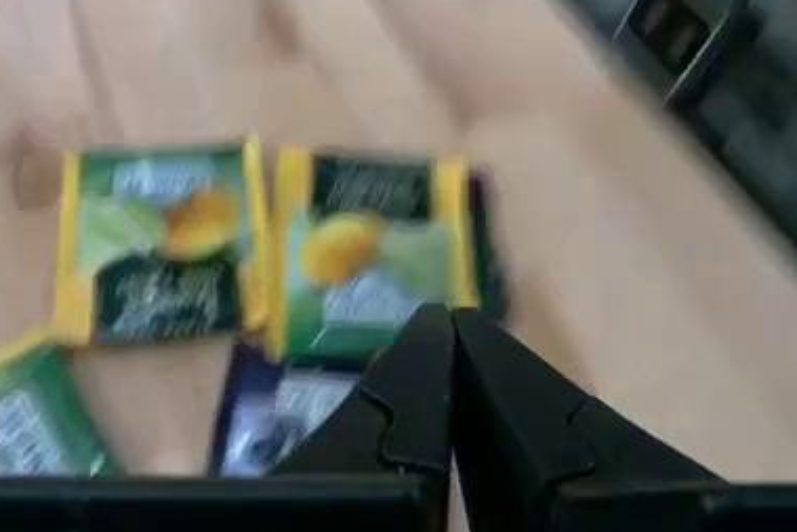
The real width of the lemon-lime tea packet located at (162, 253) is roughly 6 cm.
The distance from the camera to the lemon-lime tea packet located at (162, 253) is 21 cm.
